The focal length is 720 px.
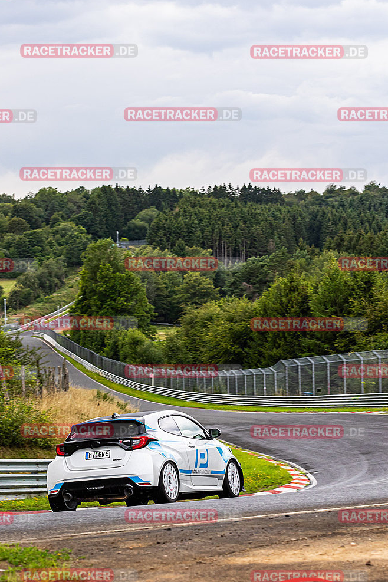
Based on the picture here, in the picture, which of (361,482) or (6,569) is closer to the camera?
(6,569)

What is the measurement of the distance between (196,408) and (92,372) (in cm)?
3565

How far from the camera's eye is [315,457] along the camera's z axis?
20.2 meters

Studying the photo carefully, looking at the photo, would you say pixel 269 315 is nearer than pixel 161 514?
No

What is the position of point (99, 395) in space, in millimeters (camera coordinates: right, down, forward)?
(-3902, 4303, 29620)

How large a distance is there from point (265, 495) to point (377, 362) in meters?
22.6

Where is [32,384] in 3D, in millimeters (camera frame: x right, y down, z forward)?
(-5180, 2994, 23037)

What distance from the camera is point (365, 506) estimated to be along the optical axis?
910 centimetres

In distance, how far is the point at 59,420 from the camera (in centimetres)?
1928

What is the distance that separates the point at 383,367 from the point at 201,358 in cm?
4002

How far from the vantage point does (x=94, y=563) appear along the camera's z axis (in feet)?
19.6

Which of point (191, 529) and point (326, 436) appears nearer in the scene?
point (191, 529)

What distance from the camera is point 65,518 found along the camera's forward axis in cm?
902

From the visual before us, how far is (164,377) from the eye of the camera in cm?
6426

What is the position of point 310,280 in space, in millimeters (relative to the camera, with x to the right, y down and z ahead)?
(10670, -918, 66011)

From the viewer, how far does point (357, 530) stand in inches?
288

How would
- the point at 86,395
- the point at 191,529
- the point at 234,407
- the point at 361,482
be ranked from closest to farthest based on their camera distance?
the point at 191,529 → the point at 361,482 → the point at 86,395 → the point at 234,407

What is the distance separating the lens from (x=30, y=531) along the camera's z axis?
25.6 feet

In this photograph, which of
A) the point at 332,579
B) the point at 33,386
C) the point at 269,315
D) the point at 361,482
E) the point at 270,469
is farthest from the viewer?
the point at 269,315

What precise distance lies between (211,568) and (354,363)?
30714 mm

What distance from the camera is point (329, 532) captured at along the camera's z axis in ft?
23.7

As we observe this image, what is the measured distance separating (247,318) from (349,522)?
59087 mm

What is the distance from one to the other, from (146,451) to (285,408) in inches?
1252
